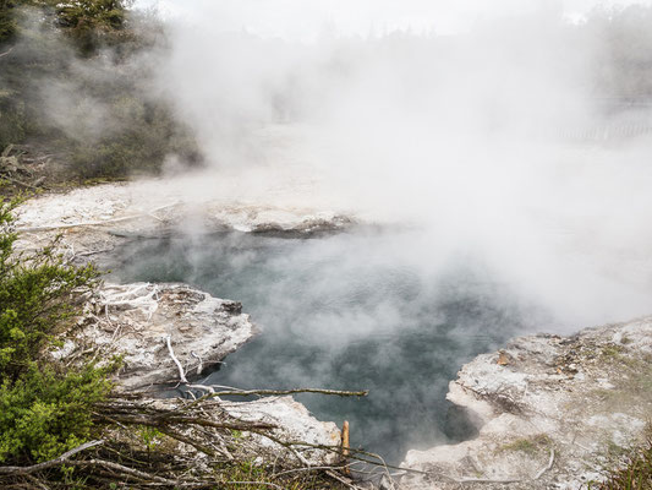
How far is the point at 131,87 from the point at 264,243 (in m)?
6.23

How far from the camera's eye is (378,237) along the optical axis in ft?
22.9

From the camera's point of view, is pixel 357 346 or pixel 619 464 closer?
pixel 619 464

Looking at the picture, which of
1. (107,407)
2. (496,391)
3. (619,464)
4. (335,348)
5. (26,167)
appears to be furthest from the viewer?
(26,167)

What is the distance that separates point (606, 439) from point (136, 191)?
27.0 feet

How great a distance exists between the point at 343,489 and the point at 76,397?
5.69 feet

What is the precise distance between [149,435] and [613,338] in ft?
15.1

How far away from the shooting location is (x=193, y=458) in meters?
2.30

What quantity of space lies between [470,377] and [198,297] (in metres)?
3.43

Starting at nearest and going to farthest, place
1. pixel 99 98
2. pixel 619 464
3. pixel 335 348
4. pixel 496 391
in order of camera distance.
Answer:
1. pixel 619 464
2. pixel 496 391
3. pixel 335 348
4. pixel 99 98

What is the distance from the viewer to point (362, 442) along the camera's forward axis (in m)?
3.47

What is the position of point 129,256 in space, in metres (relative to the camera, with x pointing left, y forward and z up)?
(3.09, 6.06, -0.18)

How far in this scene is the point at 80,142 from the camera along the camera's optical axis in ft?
28.9

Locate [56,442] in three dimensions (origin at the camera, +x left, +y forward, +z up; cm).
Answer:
(131, 189, -97)

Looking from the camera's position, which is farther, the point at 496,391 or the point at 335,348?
the point at 335,348

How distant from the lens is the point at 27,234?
5.95 metres

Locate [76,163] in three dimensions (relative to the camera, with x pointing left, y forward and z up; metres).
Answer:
(5.38, 8.34, 1.75)

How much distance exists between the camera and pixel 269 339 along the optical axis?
182 inches

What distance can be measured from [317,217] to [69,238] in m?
4.05

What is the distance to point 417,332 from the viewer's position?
15.6 ft

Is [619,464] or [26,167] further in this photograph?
[26,167]

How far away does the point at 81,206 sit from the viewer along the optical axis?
7.09 m

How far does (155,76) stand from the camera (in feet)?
32.8
